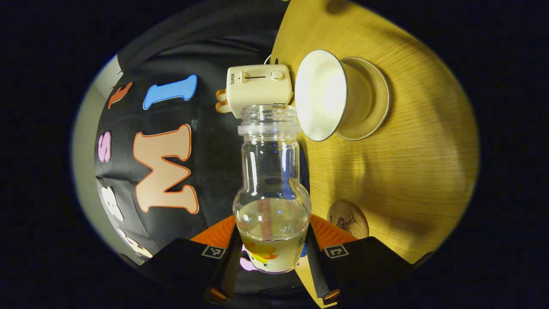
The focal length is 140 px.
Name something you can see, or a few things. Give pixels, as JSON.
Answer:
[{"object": "water bottle", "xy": [271, 189]}, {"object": "table", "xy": [420, 163]}, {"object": "teacup", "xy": [326, 101]}]

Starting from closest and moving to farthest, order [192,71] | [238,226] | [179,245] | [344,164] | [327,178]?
[179,245], [238,226], [344,164], [327,178], [192,71]

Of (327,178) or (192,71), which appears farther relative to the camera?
(192,71)

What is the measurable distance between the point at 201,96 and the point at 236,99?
0.307 m

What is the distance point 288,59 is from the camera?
27.3 cm

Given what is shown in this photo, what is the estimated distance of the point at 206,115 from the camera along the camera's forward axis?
0.464 m

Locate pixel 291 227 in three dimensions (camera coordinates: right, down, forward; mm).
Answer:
(12, 51, 77)

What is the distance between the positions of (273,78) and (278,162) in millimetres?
258

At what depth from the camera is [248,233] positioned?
0.080 meters

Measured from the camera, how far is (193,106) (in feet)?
1.463

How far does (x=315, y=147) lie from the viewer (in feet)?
0.717

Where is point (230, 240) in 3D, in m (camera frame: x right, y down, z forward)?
(-0.032, 0.069, 0.080)

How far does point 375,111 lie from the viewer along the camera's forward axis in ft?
0.278

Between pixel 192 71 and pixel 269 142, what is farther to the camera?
pixel 192 71

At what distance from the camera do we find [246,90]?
25.3cm

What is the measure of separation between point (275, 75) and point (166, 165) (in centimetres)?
49.2

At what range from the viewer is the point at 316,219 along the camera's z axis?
113mm

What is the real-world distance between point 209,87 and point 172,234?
71.2 cm
